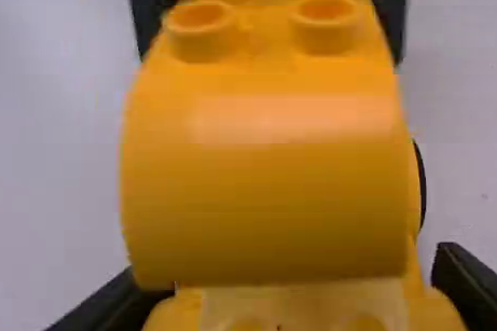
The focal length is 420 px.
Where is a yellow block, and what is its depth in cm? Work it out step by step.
Location: (265, 173)
Edge pixels: (124, 129), (404, 115)
Size in pixels = √((404 - 124)² + (129 - 115)²) = 280 px
True size ≈ 3.2 cm
Distance from the camera = focal length × true size / size in pixels = 420 × 3.2 / 280 = 4.8 cm
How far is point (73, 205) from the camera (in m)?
0.127
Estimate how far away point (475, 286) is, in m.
0.072
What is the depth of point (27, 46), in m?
0.187
